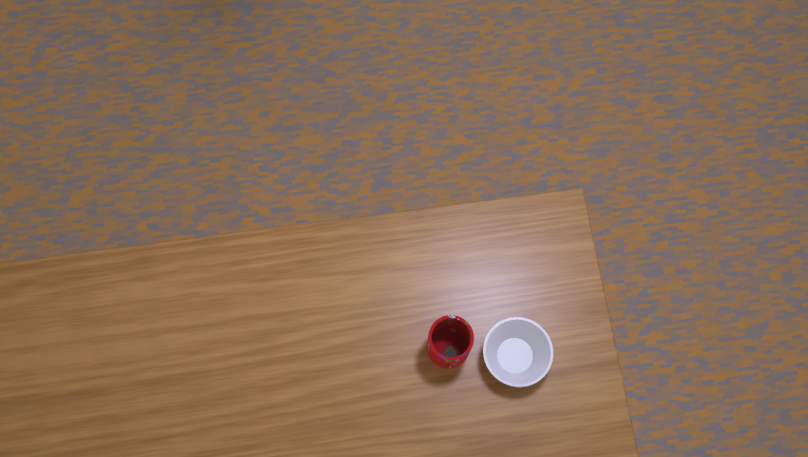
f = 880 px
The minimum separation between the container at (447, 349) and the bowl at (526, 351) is 1.5 centimetres.
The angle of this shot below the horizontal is 73°.
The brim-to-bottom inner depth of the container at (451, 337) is 6.6 centimetres.
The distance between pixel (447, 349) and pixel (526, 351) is 10.6 centimetres.
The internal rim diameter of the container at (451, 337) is 4.9 centimetres.
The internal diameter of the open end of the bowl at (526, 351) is 8.5 centimetres.
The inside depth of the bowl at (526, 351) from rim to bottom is 3.3 centimetres.
